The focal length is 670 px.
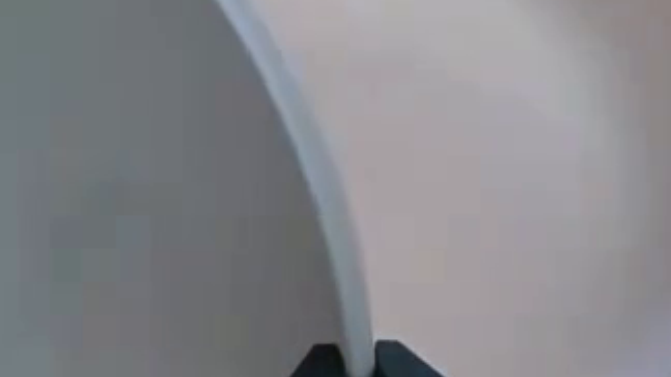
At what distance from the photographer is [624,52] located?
317 millimetres

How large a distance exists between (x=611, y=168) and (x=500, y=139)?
5.0cm

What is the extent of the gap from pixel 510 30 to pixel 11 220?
0.249 meters

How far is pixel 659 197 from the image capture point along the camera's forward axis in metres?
0.301

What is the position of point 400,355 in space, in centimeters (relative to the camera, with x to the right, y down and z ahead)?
(0.9, 2.5, 9.8)

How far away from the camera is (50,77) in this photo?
0.137m

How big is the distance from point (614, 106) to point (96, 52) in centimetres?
25.1

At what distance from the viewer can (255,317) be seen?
0.121 metres

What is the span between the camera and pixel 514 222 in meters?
0.309

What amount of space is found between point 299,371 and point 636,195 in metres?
0.254

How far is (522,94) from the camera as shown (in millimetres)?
322

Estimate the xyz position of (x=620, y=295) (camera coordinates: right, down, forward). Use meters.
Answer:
(0.121, 0.046, 0.291)

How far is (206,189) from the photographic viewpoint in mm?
123

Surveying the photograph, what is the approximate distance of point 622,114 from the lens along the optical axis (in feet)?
1.025

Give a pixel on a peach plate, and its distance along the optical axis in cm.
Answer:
(593, 195), 30.6 cm
